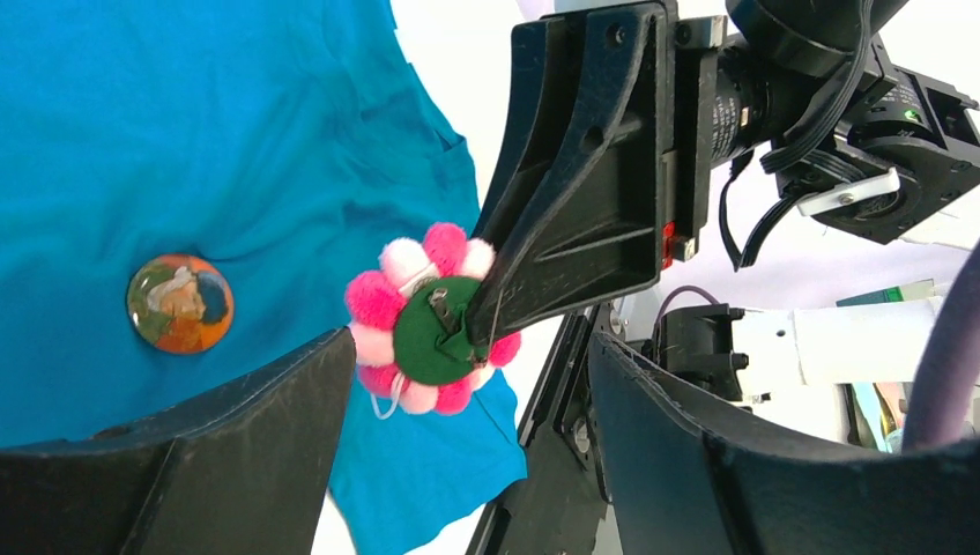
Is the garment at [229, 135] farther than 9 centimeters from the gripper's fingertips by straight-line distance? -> Yes
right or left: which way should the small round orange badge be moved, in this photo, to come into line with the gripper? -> right
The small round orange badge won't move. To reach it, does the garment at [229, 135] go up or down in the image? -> down
